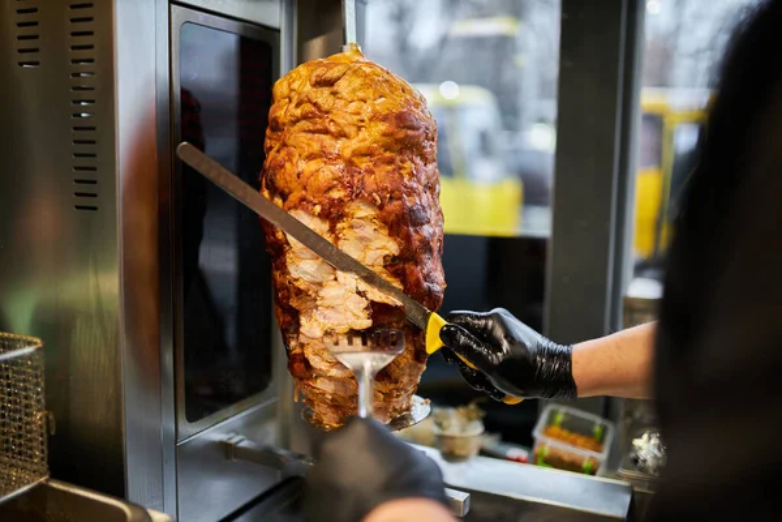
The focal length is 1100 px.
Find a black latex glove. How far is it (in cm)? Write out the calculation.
Position in the image: (508, 356)
Opposite edges: (443, 328), (575, 386)
Apparent size = sqrt((575 - 443)**2 + (386 - 328)**2) = 144 px
Physical size ~ 18.0 cm
Depth = focal length * physical size / apparent size = 1100 * 18.0 / 144 = 137.5 cm
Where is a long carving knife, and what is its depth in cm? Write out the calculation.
Position in the image: (317, 244)
Opposite edges: (179, 145), (520, 401)
Apparent size = sqrt((520 - 179)**2 + (401 - 145)**2) = 426 px
Physical size ~ 48.1 cm
Depth = focal length * physical size / apparent size = 1100 * 48.1 / 426 = 124.2 cm
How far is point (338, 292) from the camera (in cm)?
130.3
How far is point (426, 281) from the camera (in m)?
1.336
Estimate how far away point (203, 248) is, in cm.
145.7
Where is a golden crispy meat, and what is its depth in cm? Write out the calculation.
Position in the image: (356, 208)
Opposite edges: (351, 48), (353, 411)
Apparent size = sqrt((353 - 351)**2 + (411 - 48)**2) = 363 px
Physical size ~ 43.4 cm
Depth = focal length * physical size / apparent size = 1100 * 43.4 / 363 = 131.5 cm
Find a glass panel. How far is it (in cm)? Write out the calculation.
Position in the image: (220, 219)
Opposite edges: (220, 407), (224, 31)
Apparent size = sqrt((224 - 220)**2 + (407 - 31)**2) = 376 px
Physical size ~ 51.2 cm
Depth = focal length * physical size / apparent size = 1100 * 51.2 / 376 = 149.8 cm
